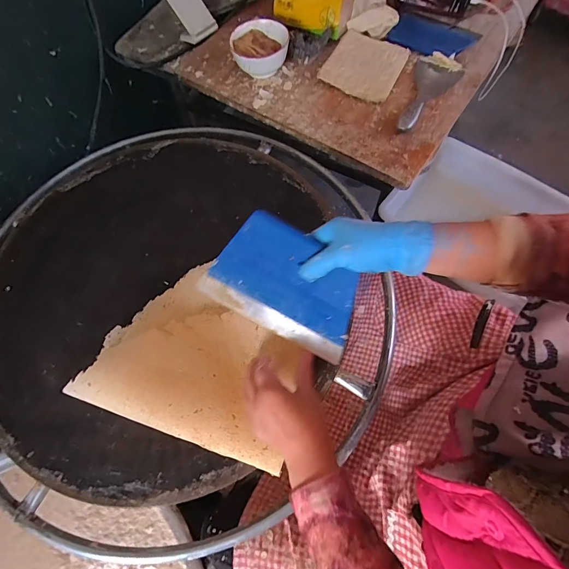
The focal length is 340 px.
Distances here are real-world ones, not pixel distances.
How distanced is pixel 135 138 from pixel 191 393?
0.556 meters

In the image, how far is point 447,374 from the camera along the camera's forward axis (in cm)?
51.6

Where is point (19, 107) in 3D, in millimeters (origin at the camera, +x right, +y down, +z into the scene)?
(-605, -404, 782)

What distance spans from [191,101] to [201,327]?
2.754 ft

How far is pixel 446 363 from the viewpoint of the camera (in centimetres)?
53.3

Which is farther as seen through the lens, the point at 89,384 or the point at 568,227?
the point at 89,384

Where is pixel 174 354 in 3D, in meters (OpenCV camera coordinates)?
(-0.145, 0.092, 0.450)

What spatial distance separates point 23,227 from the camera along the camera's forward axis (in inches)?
23.04

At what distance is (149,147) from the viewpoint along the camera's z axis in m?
0.650

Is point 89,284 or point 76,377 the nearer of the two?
point 76,377

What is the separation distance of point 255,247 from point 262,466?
267 mm

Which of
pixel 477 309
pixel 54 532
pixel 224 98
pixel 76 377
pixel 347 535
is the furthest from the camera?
pixel 224 98

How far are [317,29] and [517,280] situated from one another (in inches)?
27.70

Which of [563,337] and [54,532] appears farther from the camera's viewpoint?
[54,532]

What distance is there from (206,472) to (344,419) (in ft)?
0.965

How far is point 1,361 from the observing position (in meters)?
0.500

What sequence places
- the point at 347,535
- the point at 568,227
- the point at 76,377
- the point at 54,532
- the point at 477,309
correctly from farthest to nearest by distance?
the point at 477,309 > the point at 54,532 > the point at 76,377 > the point at 568,227 > the point at 347,535

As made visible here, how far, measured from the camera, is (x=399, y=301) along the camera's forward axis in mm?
642

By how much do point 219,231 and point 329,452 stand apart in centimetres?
36.7

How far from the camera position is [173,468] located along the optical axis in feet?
1.423

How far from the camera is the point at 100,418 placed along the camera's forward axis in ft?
1.525

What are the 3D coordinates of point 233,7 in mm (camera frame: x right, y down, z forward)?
(-121, -663, 817)

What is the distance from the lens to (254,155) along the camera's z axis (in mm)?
623
